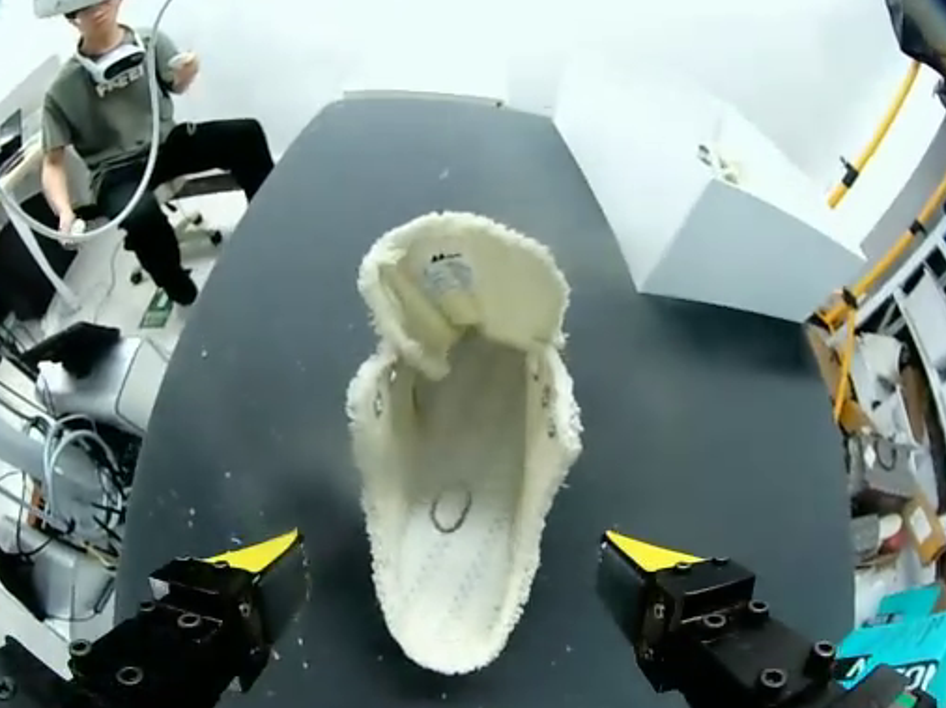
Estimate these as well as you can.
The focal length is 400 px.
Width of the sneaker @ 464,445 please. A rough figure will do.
4 inches.

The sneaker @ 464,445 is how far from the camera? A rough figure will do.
10 inches.

